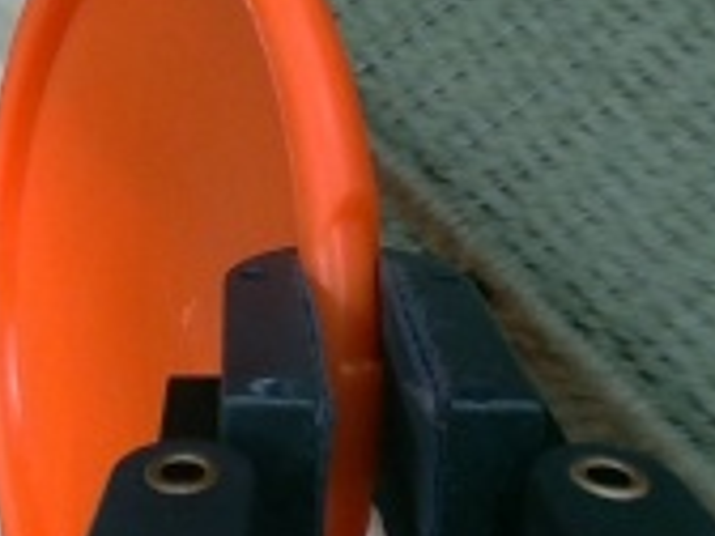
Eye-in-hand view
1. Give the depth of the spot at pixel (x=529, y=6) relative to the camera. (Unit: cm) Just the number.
37.5
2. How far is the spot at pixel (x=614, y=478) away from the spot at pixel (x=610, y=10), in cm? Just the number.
33.1
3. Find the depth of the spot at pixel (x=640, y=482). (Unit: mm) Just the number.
72
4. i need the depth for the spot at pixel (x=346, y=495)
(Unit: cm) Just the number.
9.4
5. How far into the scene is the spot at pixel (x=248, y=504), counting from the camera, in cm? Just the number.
6.8
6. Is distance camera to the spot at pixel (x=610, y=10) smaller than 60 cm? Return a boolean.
true
